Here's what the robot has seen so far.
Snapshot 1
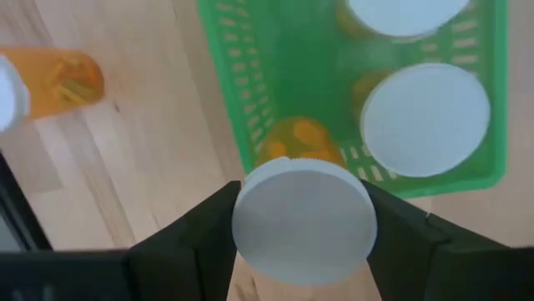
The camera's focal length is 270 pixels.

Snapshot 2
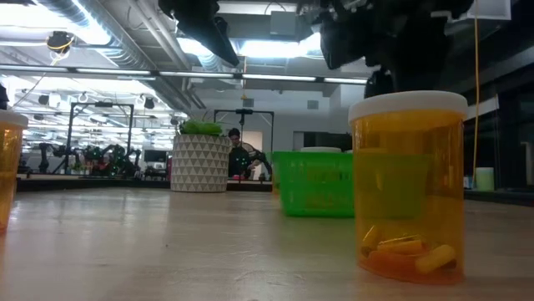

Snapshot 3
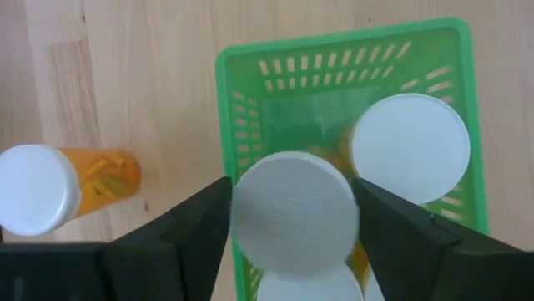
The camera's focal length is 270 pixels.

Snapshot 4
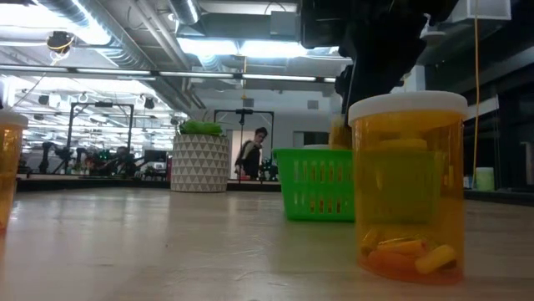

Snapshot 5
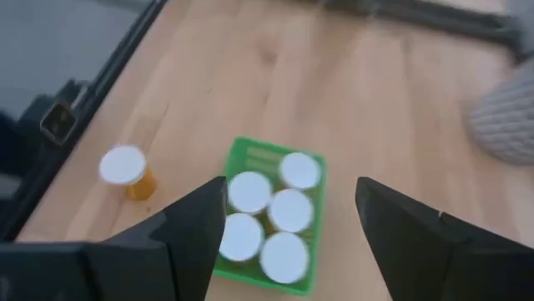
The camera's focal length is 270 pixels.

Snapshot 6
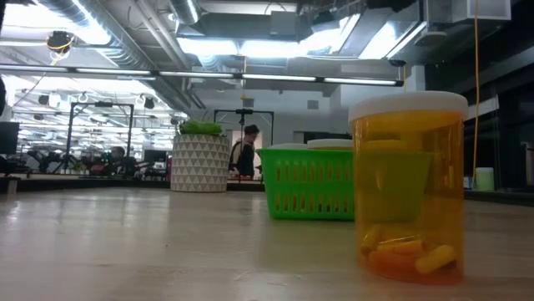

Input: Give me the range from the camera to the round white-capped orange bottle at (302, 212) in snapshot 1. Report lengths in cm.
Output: about 7.8 cm
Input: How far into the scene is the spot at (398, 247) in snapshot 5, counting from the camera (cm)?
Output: about 7.5 cm
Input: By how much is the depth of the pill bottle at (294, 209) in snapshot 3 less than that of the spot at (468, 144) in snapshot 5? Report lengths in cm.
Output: 34.9 cm
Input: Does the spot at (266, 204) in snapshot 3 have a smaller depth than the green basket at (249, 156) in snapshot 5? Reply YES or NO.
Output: YES
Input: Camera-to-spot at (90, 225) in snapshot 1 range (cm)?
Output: about 23.6 cm
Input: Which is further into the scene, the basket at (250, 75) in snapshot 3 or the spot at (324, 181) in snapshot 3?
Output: the basket at (250, 75) in snapshot 3
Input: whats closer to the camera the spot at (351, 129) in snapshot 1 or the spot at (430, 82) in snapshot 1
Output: the spot at (430, 82) in snapshot 1
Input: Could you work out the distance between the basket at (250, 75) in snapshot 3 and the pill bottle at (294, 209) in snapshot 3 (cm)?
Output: about 8.3 cm
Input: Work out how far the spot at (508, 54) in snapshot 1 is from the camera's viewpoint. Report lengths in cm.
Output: about 14.9 cm
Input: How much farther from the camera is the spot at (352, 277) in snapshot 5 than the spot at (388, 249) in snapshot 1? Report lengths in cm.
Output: 24.3 cm
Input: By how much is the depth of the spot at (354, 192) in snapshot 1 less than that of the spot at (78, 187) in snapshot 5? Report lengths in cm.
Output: 25.4 cm
